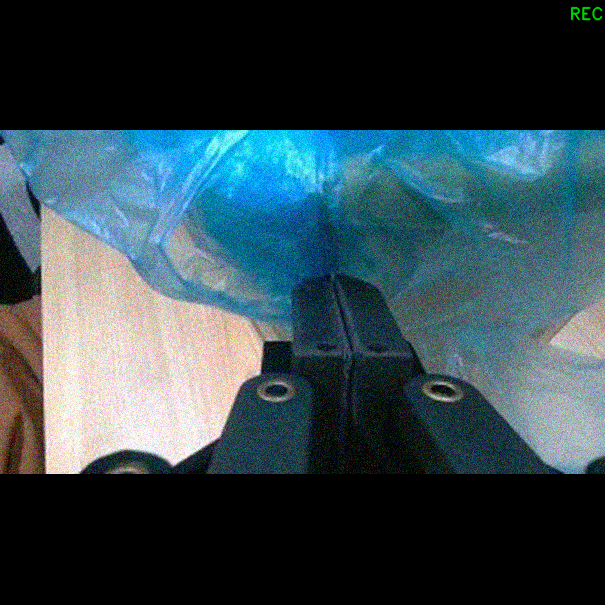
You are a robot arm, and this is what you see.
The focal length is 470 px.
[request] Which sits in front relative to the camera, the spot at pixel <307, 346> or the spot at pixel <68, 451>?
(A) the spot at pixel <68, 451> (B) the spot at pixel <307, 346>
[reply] B
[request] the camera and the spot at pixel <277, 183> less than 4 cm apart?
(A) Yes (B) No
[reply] B
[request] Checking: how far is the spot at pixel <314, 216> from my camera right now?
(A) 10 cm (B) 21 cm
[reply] A
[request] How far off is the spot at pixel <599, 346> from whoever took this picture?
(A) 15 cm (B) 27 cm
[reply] B
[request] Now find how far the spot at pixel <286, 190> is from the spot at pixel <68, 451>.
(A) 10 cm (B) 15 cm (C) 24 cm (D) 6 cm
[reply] C
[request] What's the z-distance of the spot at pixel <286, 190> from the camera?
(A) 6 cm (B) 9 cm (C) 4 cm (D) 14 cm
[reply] B
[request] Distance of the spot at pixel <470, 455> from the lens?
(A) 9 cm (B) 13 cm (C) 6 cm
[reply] C
